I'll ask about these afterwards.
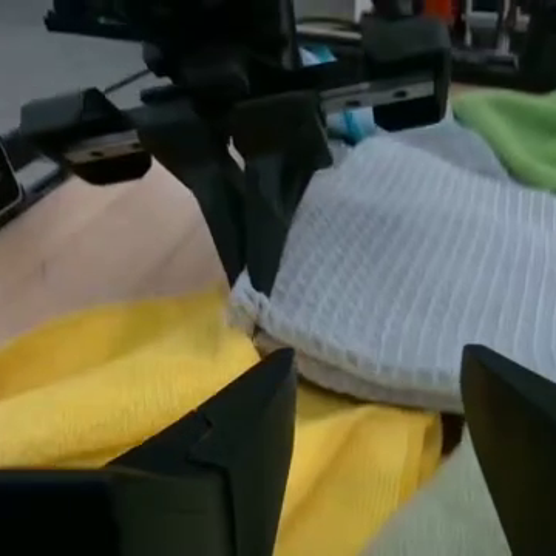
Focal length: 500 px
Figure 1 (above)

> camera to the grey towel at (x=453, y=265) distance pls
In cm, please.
The camera's distance to the grey towel at (x=453, y=265) comes out to 24.1 centimetres.
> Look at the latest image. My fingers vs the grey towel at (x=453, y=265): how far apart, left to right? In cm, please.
The side offset from the fingertips to the grey towel at (x=453, y=265) works out to 4.9 centimetres right.
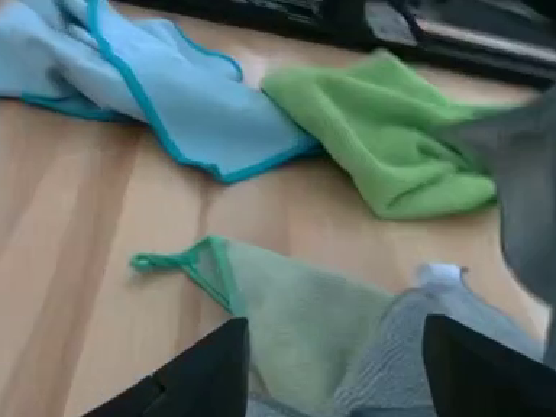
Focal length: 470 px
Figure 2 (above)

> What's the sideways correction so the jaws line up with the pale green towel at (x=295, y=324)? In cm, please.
Compared with the fingertips, the pale green towel at (x=295, y=324) sits off to the side by 0.8 centimetres left.
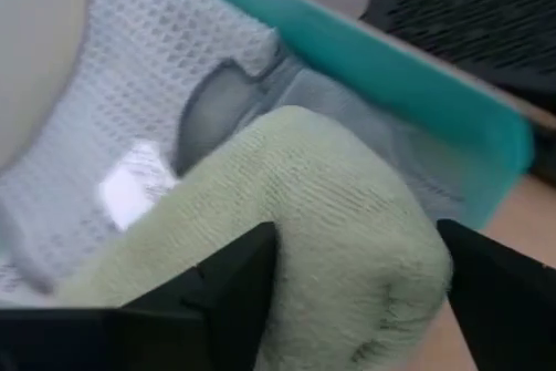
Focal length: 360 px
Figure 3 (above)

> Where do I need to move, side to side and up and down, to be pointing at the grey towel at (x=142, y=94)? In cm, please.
The gripper is lined up with the grey towel at (x=142, y=94) once it moves 10.8 centimetres left and 2.8 centimetres up.
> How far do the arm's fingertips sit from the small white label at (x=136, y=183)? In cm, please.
The gap from the gripper tips to the small white label at (x=136, y=183) is around 12.9 centimetres.
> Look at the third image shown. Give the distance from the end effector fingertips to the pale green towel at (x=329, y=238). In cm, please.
The straight-line distance between the gripper tips and the pale green towel at (x=329, y=238) is 1.5 centimetres.
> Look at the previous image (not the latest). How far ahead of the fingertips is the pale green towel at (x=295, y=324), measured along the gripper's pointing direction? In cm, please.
Ignoring sideways offset, the pale green towel at (x=295, y=324) is ahead of the fingertips along the tool axis by 8.6 centimetres.
